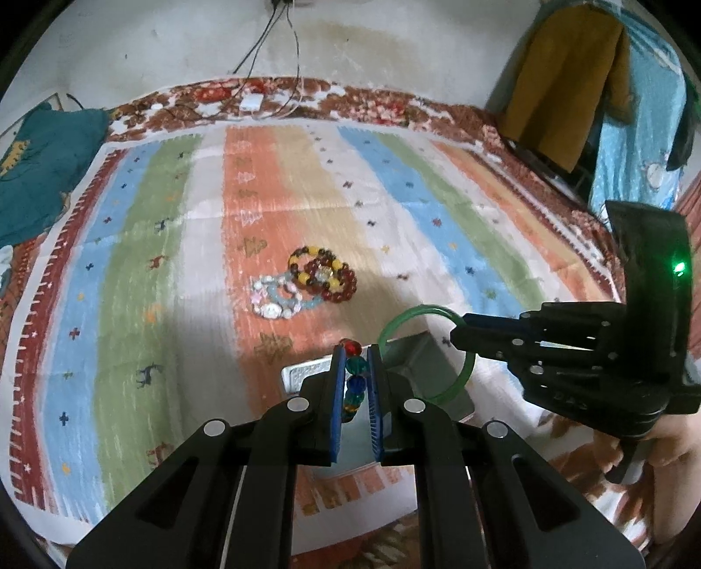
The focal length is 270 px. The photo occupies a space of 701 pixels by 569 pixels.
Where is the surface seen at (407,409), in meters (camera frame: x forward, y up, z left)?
(0.079, -0.038, -0.017)

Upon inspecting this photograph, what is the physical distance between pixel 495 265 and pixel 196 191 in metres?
0.562

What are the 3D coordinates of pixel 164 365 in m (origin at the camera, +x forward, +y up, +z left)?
(0.218, -0.079, 0.195)

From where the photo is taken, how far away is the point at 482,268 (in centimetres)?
43.6

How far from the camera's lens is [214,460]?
50 mm

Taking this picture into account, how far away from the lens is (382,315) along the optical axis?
12.92 inches

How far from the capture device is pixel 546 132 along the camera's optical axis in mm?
834

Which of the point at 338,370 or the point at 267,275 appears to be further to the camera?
the point at 267,275

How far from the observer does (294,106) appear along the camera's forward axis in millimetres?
723

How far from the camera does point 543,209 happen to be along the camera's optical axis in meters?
0.739

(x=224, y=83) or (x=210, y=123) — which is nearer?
(x=210, y=123)

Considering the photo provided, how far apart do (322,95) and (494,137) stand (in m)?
0.801

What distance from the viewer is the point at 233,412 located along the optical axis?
0.705 feet

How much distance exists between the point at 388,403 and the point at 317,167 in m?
0.533

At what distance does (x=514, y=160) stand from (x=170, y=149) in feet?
4.205

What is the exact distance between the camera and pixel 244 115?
2.117ft

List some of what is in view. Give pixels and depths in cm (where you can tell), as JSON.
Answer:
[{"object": "teal garment", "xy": [39, 175]}, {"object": "grey metal tray", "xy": [295, 378]}, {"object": "brown jacket", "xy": [565, 79]}, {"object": "striped cloth", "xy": [175, 219], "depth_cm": 34.5}, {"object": "bangle", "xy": [412, 312]}, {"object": "multicoloured bead bracelet", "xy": [353, 372]}]

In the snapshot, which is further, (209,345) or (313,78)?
(313,78)
